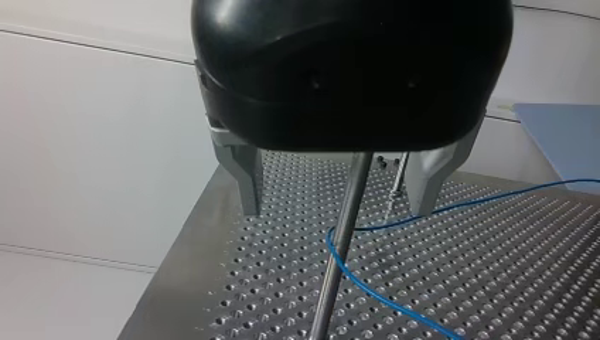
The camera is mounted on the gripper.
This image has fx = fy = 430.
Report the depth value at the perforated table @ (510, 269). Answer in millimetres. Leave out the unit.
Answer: 464
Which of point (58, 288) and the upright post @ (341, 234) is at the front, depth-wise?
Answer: upright post @ (341, 234)
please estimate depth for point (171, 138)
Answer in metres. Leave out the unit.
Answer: 1.200
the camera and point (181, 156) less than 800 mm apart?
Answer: no
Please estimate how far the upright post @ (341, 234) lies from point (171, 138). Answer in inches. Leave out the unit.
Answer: 40.3
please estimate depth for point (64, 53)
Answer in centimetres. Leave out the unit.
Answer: 111.7
